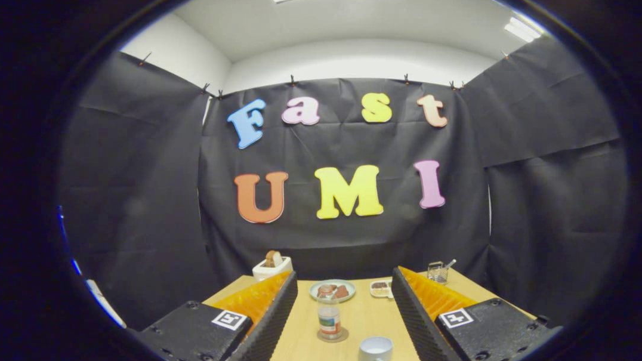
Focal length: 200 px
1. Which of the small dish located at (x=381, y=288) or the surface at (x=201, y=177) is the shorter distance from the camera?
the small dish located at (x=381, y=288)
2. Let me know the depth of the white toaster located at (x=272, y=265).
750 mm
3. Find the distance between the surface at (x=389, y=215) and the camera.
960 mm
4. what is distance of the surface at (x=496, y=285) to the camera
677 mm
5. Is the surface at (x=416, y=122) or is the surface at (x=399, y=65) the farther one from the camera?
the surface at (x=399, y=65)
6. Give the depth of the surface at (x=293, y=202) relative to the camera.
1027 mm
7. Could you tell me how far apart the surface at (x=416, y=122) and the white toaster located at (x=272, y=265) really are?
1212 mm
